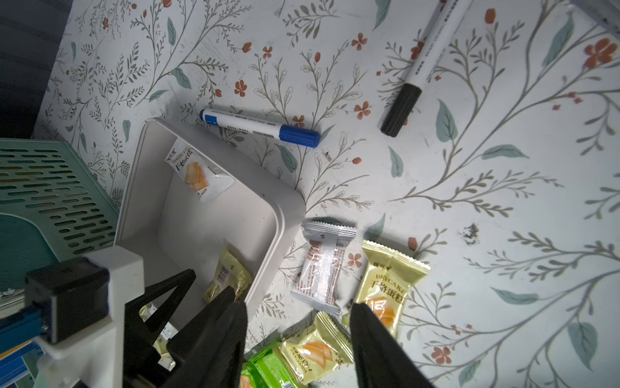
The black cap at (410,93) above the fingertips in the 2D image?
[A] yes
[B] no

[A]

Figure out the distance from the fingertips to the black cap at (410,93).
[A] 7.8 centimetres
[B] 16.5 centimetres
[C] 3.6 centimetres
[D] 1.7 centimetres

[B]

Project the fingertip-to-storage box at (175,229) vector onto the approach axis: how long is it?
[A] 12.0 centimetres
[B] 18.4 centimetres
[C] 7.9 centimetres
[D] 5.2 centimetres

[B]

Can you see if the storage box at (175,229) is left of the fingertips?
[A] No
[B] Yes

[B]

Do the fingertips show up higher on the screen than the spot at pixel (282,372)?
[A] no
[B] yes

[B]

